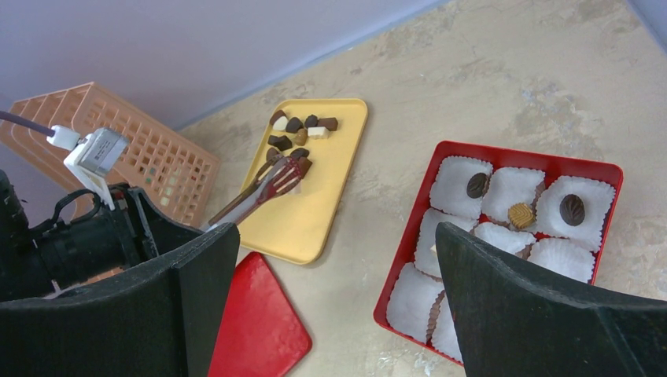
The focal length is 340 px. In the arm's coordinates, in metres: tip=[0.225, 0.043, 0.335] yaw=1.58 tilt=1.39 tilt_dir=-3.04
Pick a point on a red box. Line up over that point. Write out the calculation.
Red box: at (557, 165)
Spot straight below the gripper: (465, 315)
Gap right in the picture: about 0.134 m
Gap up in the picture: about 0.156 m
Picture right, in the arm's axes = (cos(yaw), sin(yaw)) = (cos(1.58), sin(1.58)) = (-0.009, 1.000)
Picture up, in the arm's axes = (-sin(yaw), cos(yaw)) = (-1.000, -0.009)
Move = gap right * picture right + gap up * picture up = 0.134 * (-0.009, 1.000) + 0.156 * (-1.000, -0.009) = (-0.157, 0.133) m
New position = tip + move = (0.225, 0.043) + (-0.157, 0.133) = (0.068, 0.176) m
Distance to move = sqrt((-0.157)^2 + 0.133^2) = 0.206 m
Lined up to begin with (within 0.02 m)? 0.206 >= 0.02, so no
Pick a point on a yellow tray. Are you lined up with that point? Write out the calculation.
Yellow tray: at (285, 228)
Spot straight below the gripper: (465, 315)
Gap right in the picture: about -0.272 m
Gap up in the picture: about 0.160 m
Picture right, in the arm's axes = (cos(yaw), sin(yaw)) = (cos(1.58), sin(1.58)) = (-0.009, 1.000)
Picture up, in the arm's axes = (-sin(yaw), cos(yaw)) = (-1.000, -0.009)
Move = gap right * picture right + gap up * picture up = -0.272 * (-0.009, 1.000) + 0.160 * (-1.000, -0.009) = (-0.158, -0.273) m
New position = tip + move = (0.225, 0.043) + (-0.158, -0.273) = (0.067, -0.230) m
Distance to move = sqrt((-0.158)^2 + (-0.273)^2) = 0.315 m
Lined up (within 0.02 m)? 0.315 >= 0.02, so no
